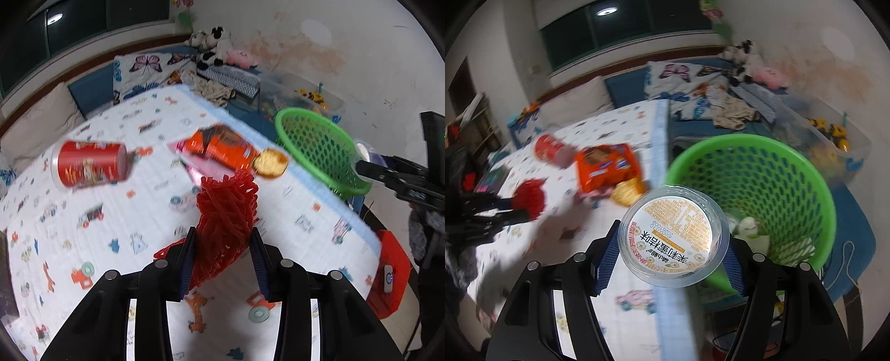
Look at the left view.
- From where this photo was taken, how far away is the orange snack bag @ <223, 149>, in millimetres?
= 199
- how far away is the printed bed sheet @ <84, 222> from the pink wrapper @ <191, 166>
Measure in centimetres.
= 18.7
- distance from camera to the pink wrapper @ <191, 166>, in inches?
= 9.7
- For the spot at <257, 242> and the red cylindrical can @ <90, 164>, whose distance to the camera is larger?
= red cylindrical can @ <90, 164>
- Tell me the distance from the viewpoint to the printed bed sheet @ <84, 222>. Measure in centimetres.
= 18.6
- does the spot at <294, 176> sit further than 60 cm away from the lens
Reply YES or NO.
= NO
